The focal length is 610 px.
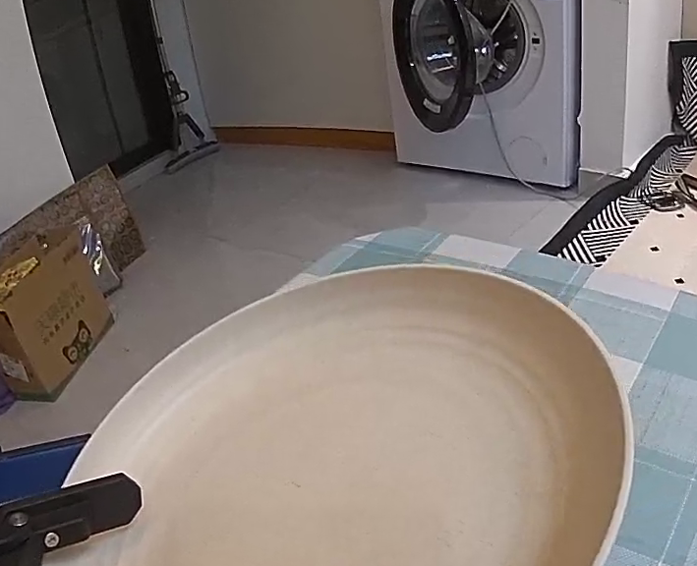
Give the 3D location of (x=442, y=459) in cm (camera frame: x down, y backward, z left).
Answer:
(5.1, -16.8, -2.7)

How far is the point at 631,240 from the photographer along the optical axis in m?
1.384

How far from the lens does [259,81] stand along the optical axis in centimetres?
245.6

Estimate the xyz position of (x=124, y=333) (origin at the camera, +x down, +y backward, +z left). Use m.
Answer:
(0.100, -1.530, 0.599)

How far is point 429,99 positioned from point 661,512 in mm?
1557

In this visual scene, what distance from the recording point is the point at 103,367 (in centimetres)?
141.7

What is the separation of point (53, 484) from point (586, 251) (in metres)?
1.354

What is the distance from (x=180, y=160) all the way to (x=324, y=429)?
105.23 inches

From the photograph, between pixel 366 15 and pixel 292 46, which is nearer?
pixel 366 15

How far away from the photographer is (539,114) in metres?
1.594

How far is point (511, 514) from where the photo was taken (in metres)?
0.144

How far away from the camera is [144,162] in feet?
8.712

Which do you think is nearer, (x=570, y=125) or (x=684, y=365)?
(x=684, y=365)

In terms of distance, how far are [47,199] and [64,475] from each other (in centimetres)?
176.2

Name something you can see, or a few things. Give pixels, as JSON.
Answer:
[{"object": "washing machine", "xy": [481, 55]}]

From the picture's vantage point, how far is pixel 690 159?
5.820 feet

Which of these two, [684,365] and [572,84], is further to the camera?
[572,84]

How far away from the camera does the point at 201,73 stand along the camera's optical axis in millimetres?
2675
